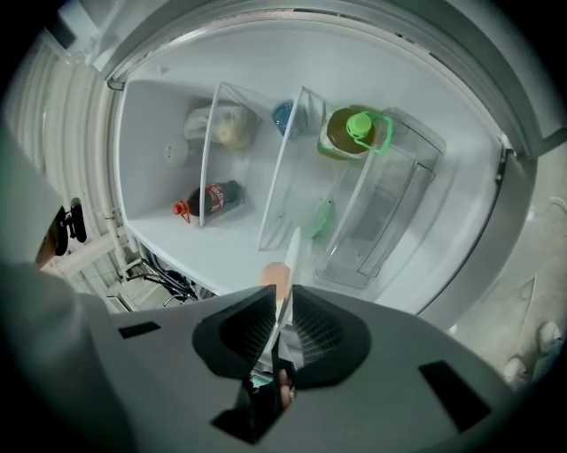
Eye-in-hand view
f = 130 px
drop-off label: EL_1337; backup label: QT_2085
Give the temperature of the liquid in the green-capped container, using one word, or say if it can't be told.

Unknown

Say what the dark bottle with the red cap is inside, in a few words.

In the white refrigerator

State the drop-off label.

The drop-off label is EL_1337.

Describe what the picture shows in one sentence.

A gripper reaches toward an open white refrigerator with clear shelves holding a few items, including a dark bottle with a red cap and a large container with a green cap and handle.

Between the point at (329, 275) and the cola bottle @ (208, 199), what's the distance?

40.9 cm

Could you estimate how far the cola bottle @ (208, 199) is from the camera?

38.7 cm

